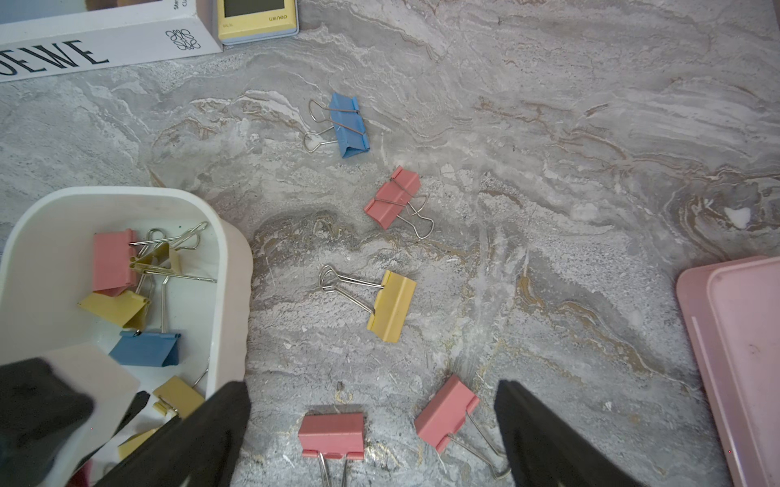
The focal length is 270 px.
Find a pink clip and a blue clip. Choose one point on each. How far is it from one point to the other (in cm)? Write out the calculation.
Pink clip: at (440, 420), depth: about 21.5 cm
Blue clip: at (147, 349), depth: about 23.2 cm
Offset in the image plane: about 24.9 cm
Depth offset = 23.2 - 21.5 = 1.7 cm
Straight-line distance = sqrt(offset in the image plane^2 + depth offset^2) = sqrt(24.9^2 + 1.7^2) = 25.0 cm
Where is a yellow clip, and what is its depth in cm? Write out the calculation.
Position in the image: (394, 296)
Edge pixels: (374, 301), (407, 312)
Apparent size = sqrt((407 - 374)^2 + (312 - 301)^2) = 35 px
Physical size: about 3.0 cm
Distance from the camera = focal length * physical size / apparent size = 270 * 3.0 / 35 = 23.1 cm
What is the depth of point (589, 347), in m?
0.23
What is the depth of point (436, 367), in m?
0.23
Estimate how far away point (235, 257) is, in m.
0.20
